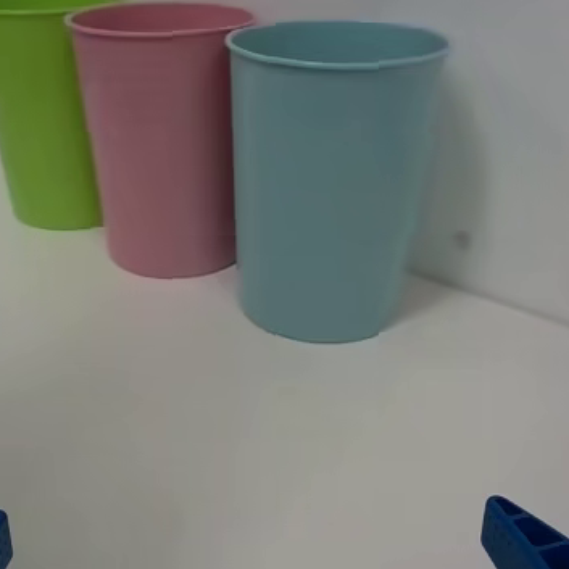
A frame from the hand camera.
**Question:** Distance of the lime green bin at column 44, row 115 from the lens?
**Answer:** 24.7 in

**Question:** longest dimension the light blue bin at column 334, row 195
**Answer:** 10.4 in

**Question:** will need to grip the light blue bin at column 334, row 195, how wide is it
**Answer:** 5.9 in

**Question:** distance camera the pink bin at column 163, row 147
**Answer:** 21.3 in

